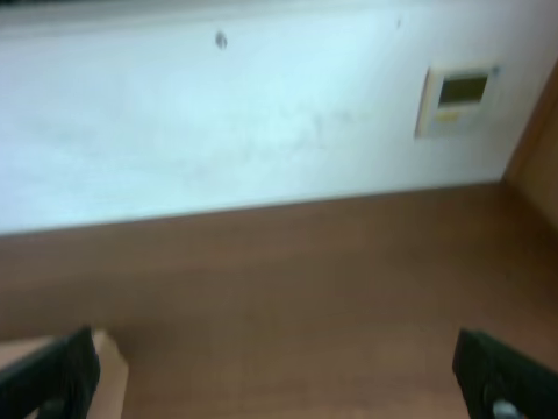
**What's the extra depth of the point at 236,248 beyond the point at 374,16?**
about 5.1 inches

